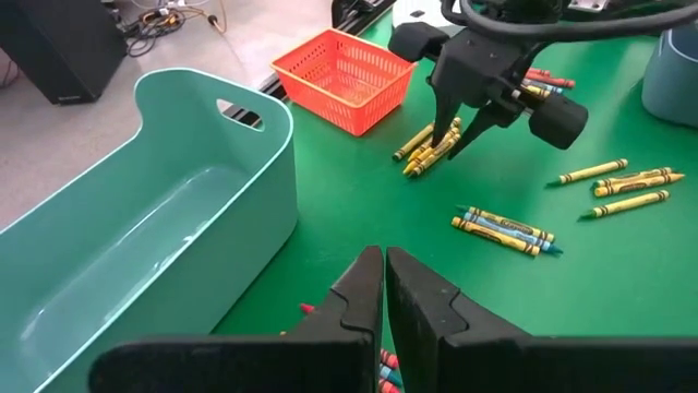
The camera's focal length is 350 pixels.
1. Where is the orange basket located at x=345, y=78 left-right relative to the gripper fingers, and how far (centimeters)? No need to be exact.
2 cm to the left
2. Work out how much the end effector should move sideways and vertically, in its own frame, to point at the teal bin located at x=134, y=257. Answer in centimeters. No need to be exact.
22 cm to the left, then 11 cm down
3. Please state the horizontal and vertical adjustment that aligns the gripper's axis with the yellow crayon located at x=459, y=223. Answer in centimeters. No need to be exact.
9 cm to the right, then 8 cm down
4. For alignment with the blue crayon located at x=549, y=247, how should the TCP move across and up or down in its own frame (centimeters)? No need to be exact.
16 cm to the right, then 9 cm down
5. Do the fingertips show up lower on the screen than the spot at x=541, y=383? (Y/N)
N
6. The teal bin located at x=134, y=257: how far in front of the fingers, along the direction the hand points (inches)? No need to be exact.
8 in
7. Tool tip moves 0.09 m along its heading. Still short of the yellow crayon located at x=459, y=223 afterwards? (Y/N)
Y
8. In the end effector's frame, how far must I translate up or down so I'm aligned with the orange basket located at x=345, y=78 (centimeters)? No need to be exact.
5 cm up
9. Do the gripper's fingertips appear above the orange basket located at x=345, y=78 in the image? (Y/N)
N
